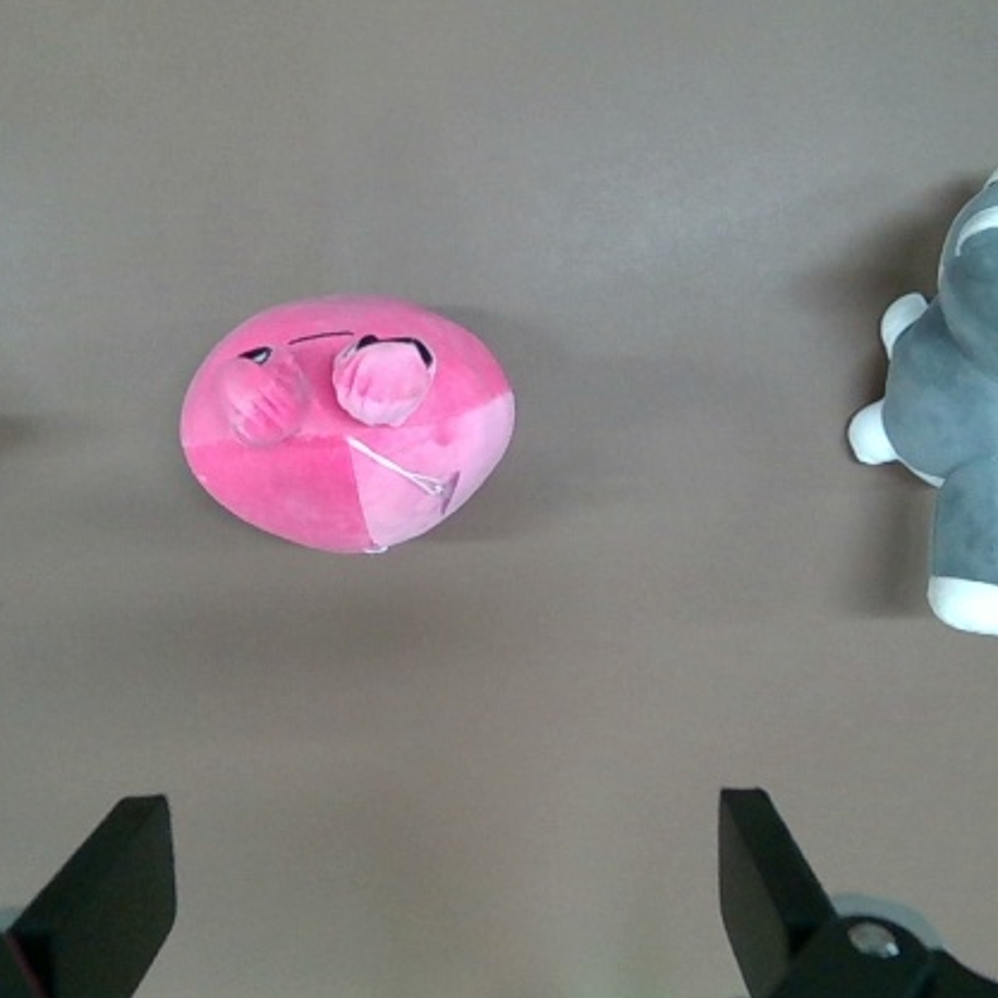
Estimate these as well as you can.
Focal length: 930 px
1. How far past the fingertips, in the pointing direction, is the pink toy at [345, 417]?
31.2 centimeters
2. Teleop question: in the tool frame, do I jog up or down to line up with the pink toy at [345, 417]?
up
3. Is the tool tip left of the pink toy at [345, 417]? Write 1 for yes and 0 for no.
0
